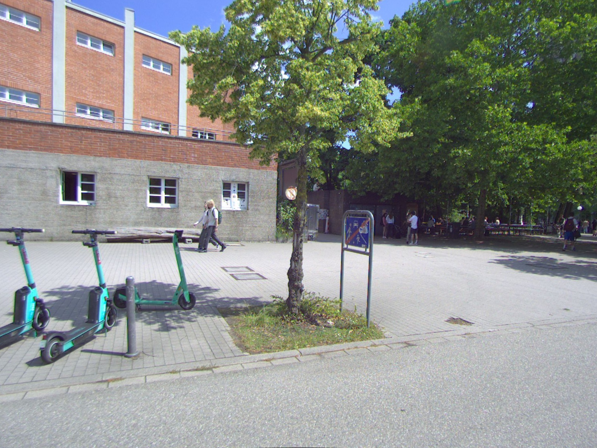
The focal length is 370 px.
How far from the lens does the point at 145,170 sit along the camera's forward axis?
14485mm

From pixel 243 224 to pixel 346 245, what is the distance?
1115 cm

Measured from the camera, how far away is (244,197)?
16.4 meters

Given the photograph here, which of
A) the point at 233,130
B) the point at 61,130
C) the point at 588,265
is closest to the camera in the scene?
the point at 233,130

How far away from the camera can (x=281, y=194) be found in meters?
19.3

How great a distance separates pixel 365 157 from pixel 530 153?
14767mm

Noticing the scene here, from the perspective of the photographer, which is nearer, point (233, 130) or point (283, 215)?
point (233, 130)

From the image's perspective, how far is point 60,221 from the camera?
44.0ft

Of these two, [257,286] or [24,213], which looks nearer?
[257,286]

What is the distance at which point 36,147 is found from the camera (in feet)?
42.7

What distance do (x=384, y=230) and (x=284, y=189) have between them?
9858 mm

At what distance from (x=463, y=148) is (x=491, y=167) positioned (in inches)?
70.4

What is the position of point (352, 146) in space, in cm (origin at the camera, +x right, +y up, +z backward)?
(82, 112, -553)

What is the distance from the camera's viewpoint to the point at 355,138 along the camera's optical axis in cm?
594

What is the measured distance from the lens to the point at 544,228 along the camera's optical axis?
32.9 meters

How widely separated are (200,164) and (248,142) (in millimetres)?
9977

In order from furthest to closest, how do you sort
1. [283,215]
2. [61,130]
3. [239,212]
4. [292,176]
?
[283,215] → [239,212] → [61,130] → [292,176]

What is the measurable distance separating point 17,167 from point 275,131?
12002mm

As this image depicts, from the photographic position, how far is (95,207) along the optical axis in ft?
45.4

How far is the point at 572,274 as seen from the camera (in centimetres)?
1051

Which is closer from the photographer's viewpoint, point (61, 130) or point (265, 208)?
point (61, 130)

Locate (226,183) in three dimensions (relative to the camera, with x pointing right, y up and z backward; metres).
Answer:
(-3.15, 1.71, -16.11)

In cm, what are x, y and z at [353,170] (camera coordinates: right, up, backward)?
(373, 347, -2499)
